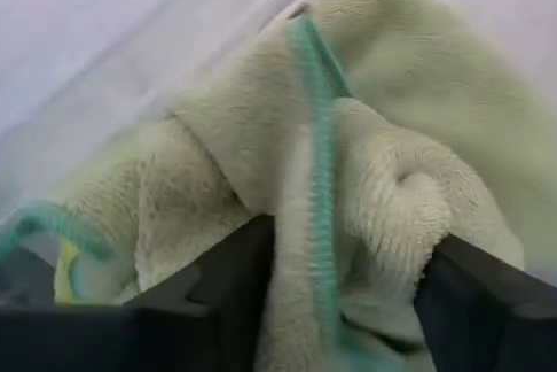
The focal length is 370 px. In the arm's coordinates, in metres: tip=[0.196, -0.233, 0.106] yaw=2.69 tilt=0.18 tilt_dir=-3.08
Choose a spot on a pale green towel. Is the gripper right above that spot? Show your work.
Pale green towel: at (389, 217)
Where the gripper would land: (340, 233)
Offset right in the picture: about 0.003 m
Offset up in the picture: about 0.016 m
Picture right, in the arm's axes = (cos(yaw), sin(yaw)) = (cos(2.69), sin(2.69)) = (-0.900, 0.436)
Picture up, in the arm's axes = (-sin(yaw), cos(yaw)) = (-0.436, -0.900)
Move = offset right * picture right + offset up * picture up = 0.003 * (-0.900, 0.436) + 0.016 * (-0.436, -0.900) = (-0.010, -0.013) m
Target = tip + move = (0.196, -0.233) + (-0.010, -0.013) = (0.186, -0.246) m
Distance to move = sqrt((-0.010)^2 + (-0.013)^2) = 0.016 m
Lined up (within 0.02 m)? 0.016 < 0.02, so yes
